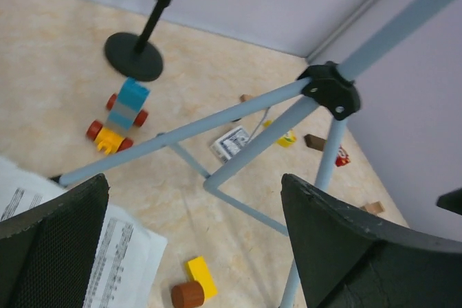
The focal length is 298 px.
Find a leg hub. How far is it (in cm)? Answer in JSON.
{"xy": [330, 92], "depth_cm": 26.2}
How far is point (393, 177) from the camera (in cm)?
81.1
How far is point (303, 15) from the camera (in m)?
0.844
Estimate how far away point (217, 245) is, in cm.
42.6
